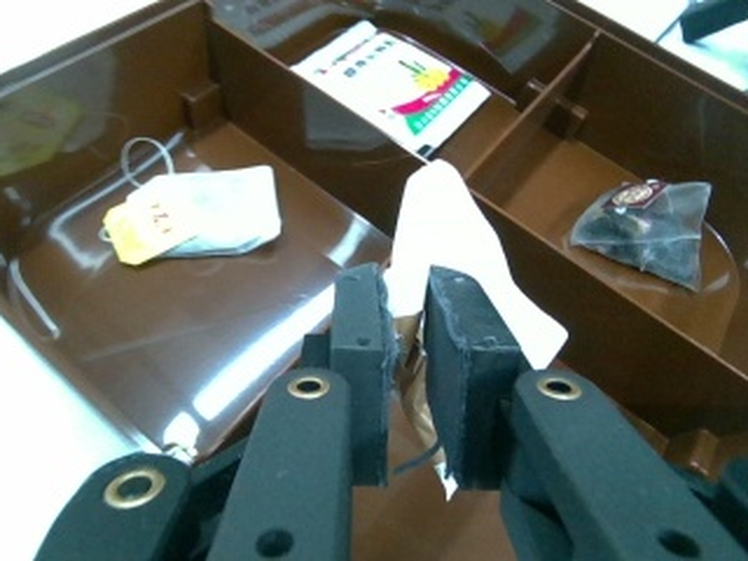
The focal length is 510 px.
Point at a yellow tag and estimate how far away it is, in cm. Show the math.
Pixel: (153, 223)
Opposite edges: (113, 241), (188, 203)
Size in pixels = sqrt((188 - 113)**2 + (241 - 203)**2) = 84 px
True size ~ 3.1 cm
Depth = focal length * true size / size in pixels = 510 * 3.1 / 84 = 18.8 cm
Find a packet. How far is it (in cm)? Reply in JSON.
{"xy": [636, 225], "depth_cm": 21.7}
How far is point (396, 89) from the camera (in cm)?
25.6
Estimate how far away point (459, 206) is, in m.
0.11
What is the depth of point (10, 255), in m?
0.18
